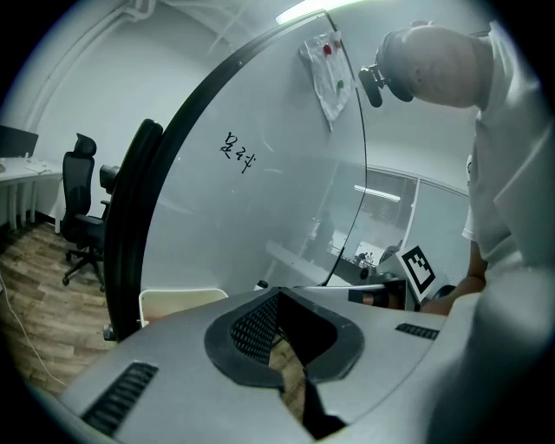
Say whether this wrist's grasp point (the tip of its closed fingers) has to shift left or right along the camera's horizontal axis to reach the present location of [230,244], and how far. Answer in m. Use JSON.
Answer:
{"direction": "left", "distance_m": 0.075}

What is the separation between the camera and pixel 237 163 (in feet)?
0.475

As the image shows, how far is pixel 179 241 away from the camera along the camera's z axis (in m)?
0.123

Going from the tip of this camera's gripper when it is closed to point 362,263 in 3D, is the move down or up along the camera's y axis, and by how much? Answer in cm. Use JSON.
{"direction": "down", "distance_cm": 44.8}

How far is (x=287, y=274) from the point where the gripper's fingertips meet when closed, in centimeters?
26.4

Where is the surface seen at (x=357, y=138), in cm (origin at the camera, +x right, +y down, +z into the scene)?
(34.6, -37.0, 45.9)

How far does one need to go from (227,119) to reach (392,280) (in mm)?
256

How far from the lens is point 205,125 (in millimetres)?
102

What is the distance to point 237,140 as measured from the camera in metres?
0.133

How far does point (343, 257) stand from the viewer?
1.617 meters

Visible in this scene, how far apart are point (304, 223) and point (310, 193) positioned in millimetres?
76

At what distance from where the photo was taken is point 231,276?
0.198 meters

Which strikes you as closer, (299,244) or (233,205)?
(233,205)

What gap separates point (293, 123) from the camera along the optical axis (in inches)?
7.22

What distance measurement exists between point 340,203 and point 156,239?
57.8cm

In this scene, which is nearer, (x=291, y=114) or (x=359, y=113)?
(x=291, y=114)

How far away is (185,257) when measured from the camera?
0.438 feet

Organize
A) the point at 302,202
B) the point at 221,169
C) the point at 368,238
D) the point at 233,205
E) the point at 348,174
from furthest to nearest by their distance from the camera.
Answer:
the point at 368,238 > the point at 348,174 > the point at 302,202 > the point at 233,205 > the point at 221,169

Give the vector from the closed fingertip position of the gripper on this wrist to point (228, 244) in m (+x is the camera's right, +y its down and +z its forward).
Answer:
(-0.077, -0.024, 0.065)

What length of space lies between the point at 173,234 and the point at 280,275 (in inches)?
10.70

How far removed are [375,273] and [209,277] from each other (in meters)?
0.239

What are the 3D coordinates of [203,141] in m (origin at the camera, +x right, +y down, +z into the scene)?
(-0.074, -0.081, 0.108)

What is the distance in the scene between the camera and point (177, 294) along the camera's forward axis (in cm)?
13.2

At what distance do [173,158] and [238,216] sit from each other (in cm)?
10.2

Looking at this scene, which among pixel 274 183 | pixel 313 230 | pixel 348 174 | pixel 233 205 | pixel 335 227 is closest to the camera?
pixel 233 205

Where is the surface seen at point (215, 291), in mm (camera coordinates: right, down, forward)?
(-96, 106, 177)

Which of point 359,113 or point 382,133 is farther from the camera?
point 382,133
